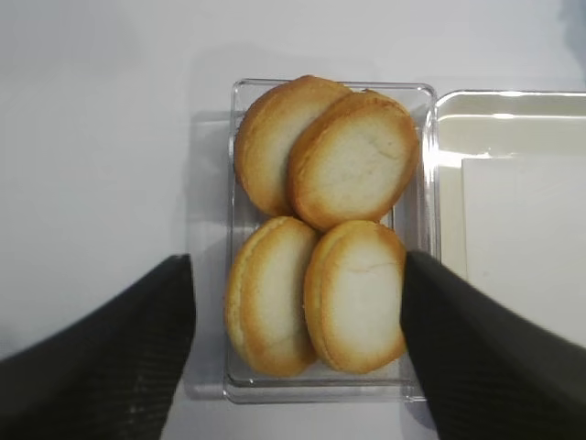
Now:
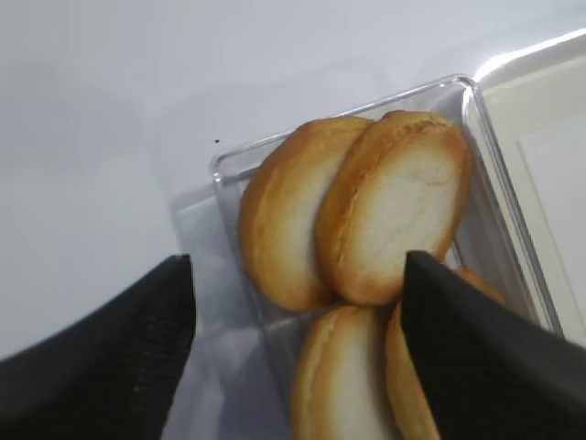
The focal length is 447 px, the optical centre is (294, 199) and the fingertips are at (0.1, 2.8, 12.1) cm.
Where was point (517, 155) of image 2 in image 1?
[458, 170]
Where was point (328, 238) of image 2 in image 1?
[297, 156]
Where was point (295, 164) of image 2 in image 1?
[291, 94]
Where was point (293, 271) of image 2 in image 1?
[267, 175]
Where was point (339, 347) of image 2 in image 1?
[281, 237]
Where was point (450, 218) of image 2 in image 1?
[392, 190]
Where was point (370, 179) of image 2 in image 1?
[339, 123]
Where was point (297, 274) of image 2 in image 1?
[269, 178]
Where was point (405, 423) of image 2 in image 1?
[308, 299]
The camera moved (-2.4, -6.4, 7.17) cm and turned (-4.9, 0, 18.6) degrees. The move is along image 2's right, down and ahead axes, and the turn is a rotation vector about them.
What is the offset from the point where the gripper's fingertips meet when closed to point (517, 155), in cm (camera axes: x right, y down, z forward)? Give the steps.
In image 1: (458, 170)
Lens distortion: small
Without the rotation = (458, 170) rotated by (4.9, 0, -18.6) degrees = (436, 80)
Shift in x = 436 − 517 = -81 px
Pixels from centre = 436 − 294 = 142 px
Depth = (focal length × move right − pixels from centre × move ahead) ÷ shift = (447 × (-2.4) − 142 × 7.17) ÷ (-81) = (-1072.8 − 1018.14) ÷ (-81) = -2090.94 ÷ (-81) = 25.8 cm
Right of the camera = (x − centre x) × depth ÷ focal length = (517 − 294) × 25.8 ÷ 447 = 12.9 cm
Down from the camera = (y − centre y) × depth ÷ focal length = (155 − 199) × 25.8 ÷ 447 = -2.5 cm
Offset = (right, down, depth) − fingertips = (12.9, -2.5, 25.8) − (0.1, 2.8, 12.1) = (12.8, -5.3, 13.7) cm
Between the fingers? no
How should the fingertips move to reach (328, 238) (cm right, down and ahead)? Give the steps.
In image 1: (297, 156)
Lens distortion: small
Without the rotation = (297, 156) rotated by (4.9, 0, -18.6) degrees = (277, 119)
Shift in y = 119 − 238 = -119 px
Pixels from centre = 119 − 199 = -80 px
Depth = (focal length × move down − pixels from centre × move ahead) ÷ shift = (447 × (-6.4) − (-80) × 7.17) ÷ (-119) = (-2860.8 − (-573.6)) ÷ (-119) = -2287.2 ÷ (-119) = 19.2 cm
Right of the camera = (x − centre x) × depth ÷ focal length = (328 − 294) × 19.2 ÷ 447 = 1.5 cm
Down from the camera = (y − centre y) × depth ÷ focal length = (238 − 199) × 19.2 ÷ 447 = 1.7 cm
Offset = (right, down, depth) − fingertips = (1.5, 1.7, 19.2) − (0.1, 2.8, 12.1) = (1.4, -1.1, 7.1) cm
Between the fingers? no
